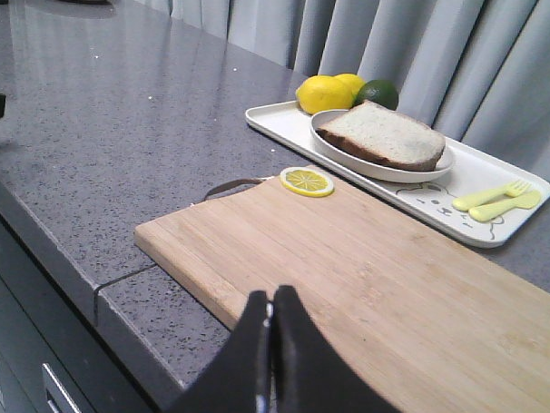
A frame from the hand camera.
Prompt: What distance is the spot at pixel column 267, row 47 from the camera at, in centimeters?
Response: Approximately 99.2 centimeters.

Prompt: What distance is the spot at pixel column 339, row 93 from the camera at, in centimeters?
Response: Approximately 68.3 centimeters.

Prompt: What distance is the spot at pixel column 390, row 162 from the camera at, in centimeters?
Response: Approximately 52.2 centimeters.

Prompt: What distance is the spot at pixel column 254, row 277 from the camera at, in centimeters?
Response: Approximately 33.2 centimeters.

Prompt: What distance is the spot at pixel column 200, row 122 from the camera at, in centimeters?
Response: Approximately 61.2 centimeters.

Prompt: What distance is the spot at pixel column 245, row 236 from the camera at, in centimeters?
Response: Approximately 37.3 centimeters.

